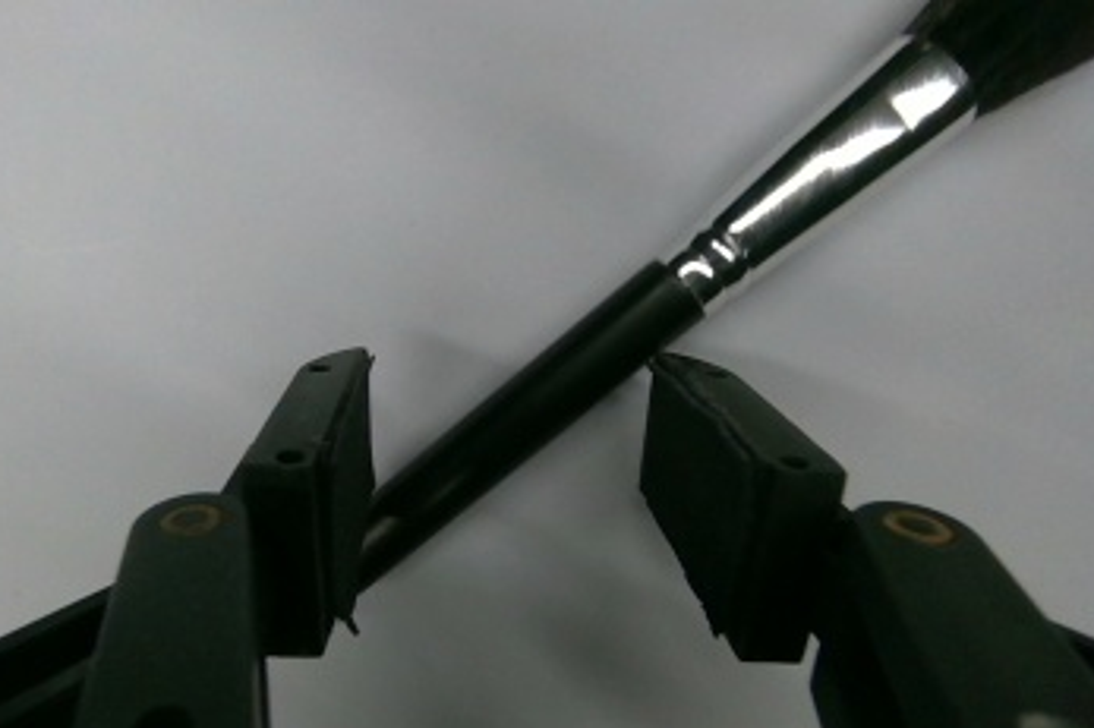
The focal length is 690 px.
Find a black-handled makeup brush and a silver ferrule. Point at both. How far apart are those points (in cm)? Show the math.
Black-handled makeup brush: at (978, 52), depth ≈ 9.2 cm
Silver ferrule: at (909, 105), depth ≈ 9.4 cm
Offset in the image plane ≈ 1.1 cm
Depth offset = 9.4 − 9.2 = 0.2 cm
Straight-line distance = √(offset in the image plane² + depth offset²) = √(1.1² + 0.2²) = 1.1 cm
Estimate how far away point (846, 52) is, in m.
0.105
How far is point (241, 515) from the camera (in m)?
0.068
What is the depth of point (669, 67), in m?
0.108
